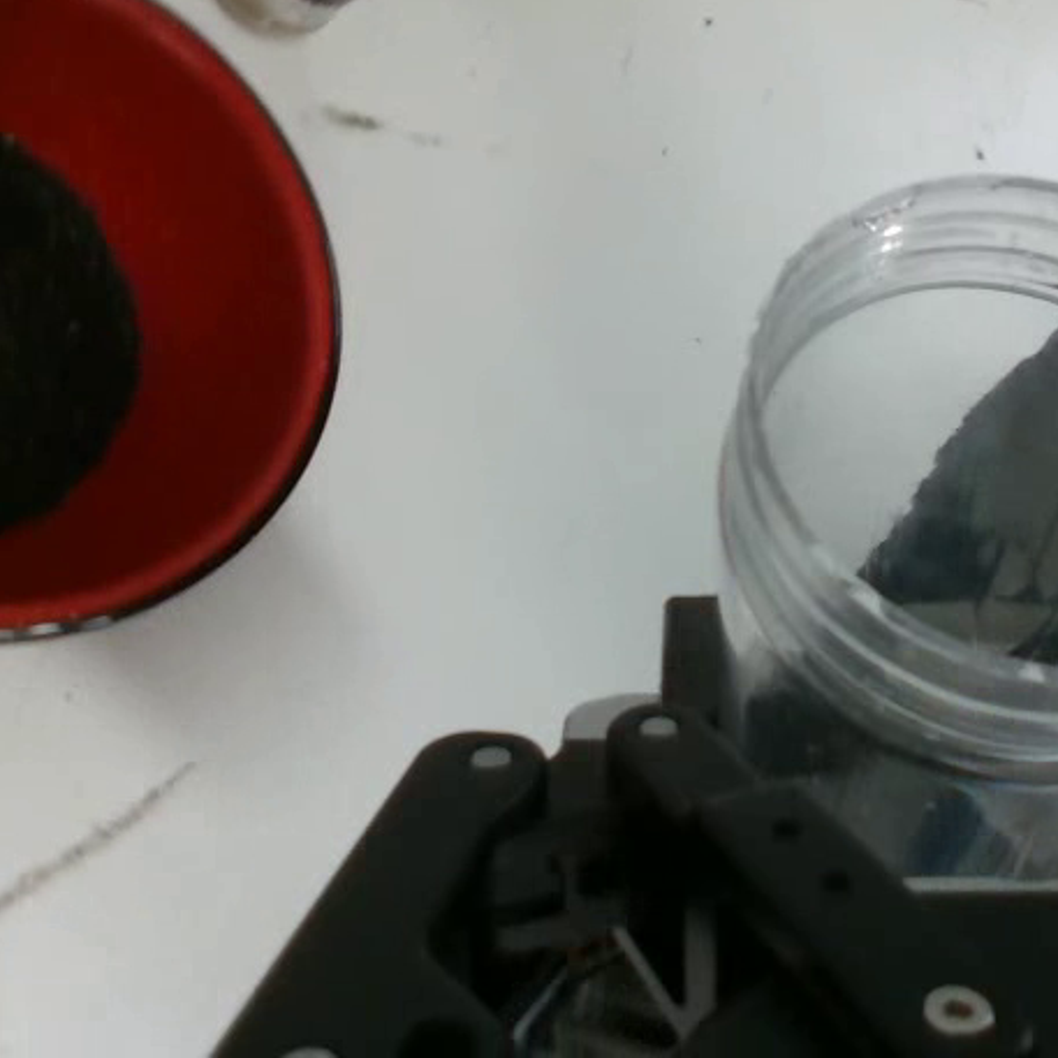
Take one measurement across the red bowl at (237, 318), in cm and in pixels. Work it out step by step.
Real size ≈ 14.1 cm
Edges: (148, 1), (148, 605)
Size in the image = 605 − 1 = 604 px
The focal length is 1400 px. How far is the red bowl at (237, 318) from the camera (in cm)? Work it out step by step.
Distance from the camera = focal length × real size / size in the image = 1400 × 14.1 / 604 = 32.7 cm
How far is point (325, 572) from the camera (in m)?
0.410
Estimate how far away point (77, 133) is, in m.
0.349
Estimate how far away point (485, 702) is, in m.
0.441
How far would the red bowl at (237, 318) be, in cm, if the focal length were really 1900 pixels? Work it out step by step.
Distance from the camera = focal length × real size / size in the image = 1900 × 14.1 / 604 = 44.4 cm
